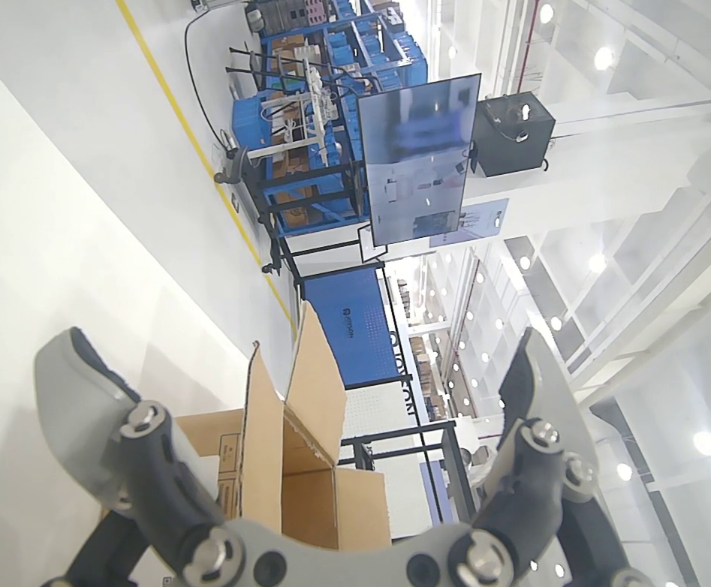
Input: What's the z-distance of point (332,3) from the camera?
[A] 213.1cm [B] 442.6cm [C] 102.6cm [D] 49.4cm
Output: [B] 442.6cm
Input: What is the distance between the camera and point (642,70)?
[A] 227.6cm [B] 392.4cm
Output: [B] 392.4cm
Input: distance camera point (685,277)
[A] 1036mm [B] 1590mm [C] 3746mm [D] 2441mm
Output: [C] 3746mm
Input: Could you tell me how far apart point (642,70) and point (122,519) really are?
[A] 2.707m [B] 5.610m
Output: [B] 5.610m
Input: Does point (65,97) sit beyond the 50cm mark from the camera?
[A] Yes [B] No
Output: [A] Yes
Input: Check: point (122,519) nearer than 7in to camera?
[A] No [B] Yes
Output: [B] Yes
